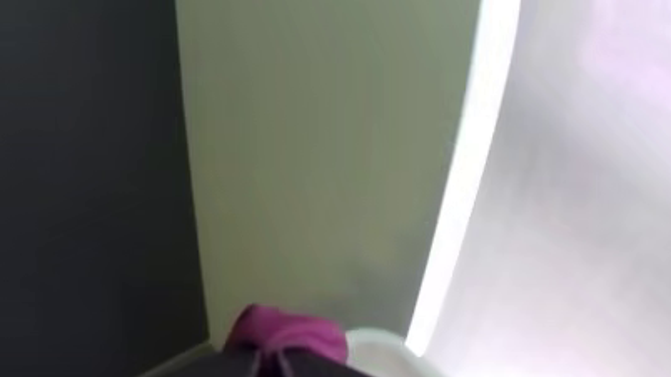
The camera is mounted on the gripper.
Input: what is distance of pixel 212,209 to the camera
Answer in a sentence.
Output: Pixel 212,209 is at a depth of 1.058 meters.
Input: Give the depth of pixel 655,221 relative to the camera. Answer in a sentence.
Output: From the lens, pixel 655,221 is about 0.443 meters away.
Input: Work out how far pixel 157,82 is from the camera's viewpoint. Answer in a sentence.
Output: Seen from the camera, pixel 157,82 lies at a depth of 0.913 meters.
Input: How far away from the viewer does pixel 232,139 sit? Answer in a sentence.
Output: The distance between the camera and pixel 232,139 comes out to 0.910 meters.
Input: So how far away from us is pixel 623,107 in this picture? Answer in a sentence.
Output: The camera sees pixel 623,107 at a depth of 0.432 meters.
